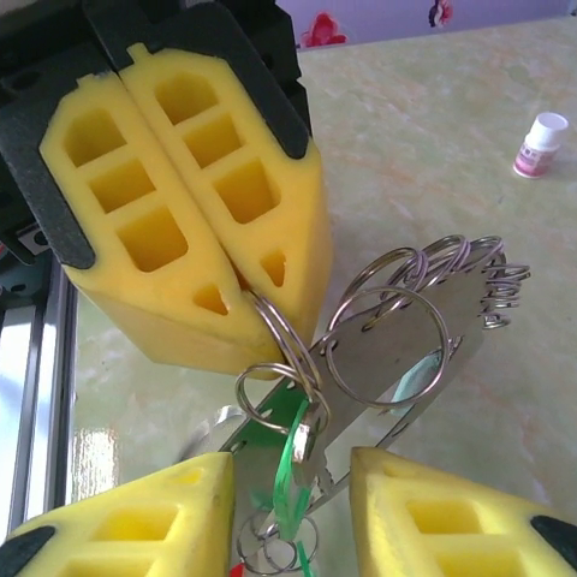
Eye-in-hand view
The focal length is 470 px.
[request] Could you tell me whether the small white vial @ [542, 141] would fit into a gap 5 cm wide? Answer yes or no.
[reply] Yes.
